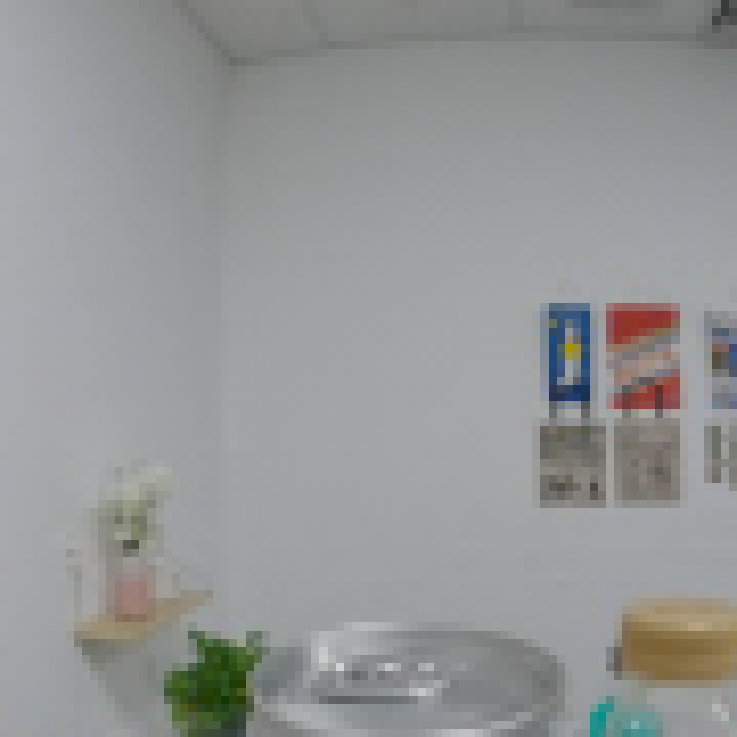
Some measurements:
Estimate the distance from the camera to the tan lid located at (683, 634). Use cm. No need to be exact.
17
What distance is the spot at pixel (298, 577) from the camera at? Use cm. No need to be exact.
204
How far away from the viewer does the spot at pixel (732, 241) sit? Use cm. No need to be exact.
191
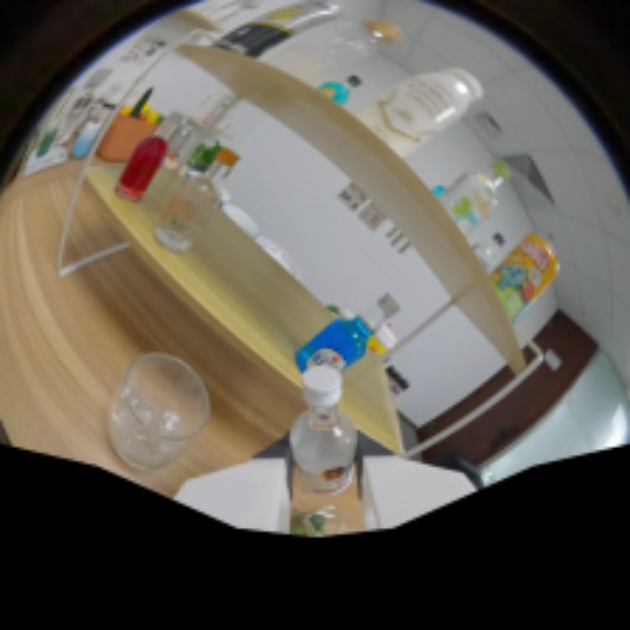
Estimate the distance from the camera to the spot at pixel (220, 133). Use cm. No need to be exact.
109
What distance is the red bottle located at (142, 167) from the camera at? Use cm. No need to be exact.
15
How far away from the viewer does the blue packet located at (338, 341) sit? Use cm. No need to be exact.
20
